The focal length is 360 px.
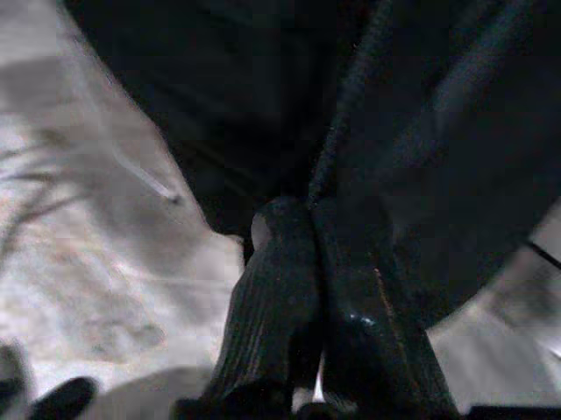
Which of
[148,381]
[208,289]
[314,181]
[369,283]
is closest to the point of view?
[369,283]

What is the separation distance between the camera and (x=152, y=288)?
2.643ft

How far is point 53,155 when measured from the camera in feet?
3.181

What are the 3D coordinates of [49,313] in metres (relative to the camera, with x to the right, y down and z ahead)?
(-0.475, 0.221, 0.728)

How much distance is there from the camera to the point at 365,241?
0.222 feet

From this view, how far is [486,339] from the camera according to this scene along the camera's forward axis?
0.901 m

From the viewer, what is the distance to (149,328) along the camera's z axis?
29.56 inches

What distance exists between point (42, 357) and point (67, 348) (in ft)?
0.139

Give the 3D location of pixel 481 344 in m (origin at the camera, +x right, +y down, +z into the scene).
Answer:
(0.508, 0.348, 0.889)

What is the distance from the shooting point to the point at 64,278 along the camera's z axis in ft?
2.551

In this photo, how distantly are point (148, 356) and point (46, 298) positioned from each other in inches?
9.96

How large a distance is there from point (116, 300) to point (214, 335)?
0.747 feet

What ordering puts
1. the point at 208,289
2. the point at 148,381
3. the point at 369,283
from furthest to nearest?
the point at 208,289 > the point at 148,381 > the point at 369,283

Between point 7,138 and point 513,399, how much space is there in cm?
145.2

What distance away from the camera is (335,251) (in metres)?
0.066

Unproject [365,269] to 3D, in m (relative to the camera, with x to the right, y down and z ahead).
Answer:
(0.015, 0.011, 0.063)

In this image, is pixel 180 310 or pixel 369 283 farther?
pixel 180 310

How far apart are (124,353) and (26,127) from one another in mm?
726

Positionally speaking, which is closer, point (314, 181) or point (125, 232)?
point (314, 181)

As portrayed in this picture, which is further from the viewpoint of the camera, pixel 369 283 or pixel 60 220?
pixel 60 220

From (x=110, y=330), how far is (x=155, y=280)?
0.452 feet

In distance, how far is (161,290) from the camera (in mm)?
806

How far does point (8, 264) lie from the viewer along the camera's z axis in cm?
77.1
